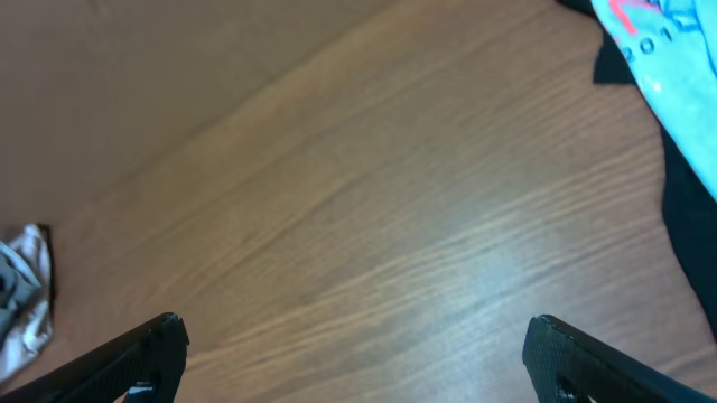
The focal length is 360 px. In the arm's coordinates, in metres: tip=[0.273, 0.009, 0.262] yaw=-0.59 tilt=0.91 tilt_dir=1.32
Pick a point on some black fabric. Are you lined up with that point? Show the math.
Black fabric: at (688, 202)
Where the gripper would land if it went straight down: (477, 352)
Gap right in the picture ~ 0.181 m
Gap up in the picture ~ 0.112 m
Picture right, in the arm's axes = (cos(yaw), sin(yaw)) = (cos(-0.59), sin(-0.59)) = (0.831, -0.556)
Picture up, in the arm's axes = (-sin(yaw), cos(yaw)) = (0.556, 0.831)
Move = gap right * picture right + gap up * picture up = 0.181 * (0.831, -0.556) + 0.112 * (0.556, 0.831) = (0.213, -0.008) m
Target = tip + move = (0.273, 0.009) + (0.213, -0.008) = (0.486, 0.001) m
Distance to move = sqrt(0.213**2 + (-0.008)**2) = 0.213 m
Lined up (within 0.02 m)? 0.213 >= 0.02, so no
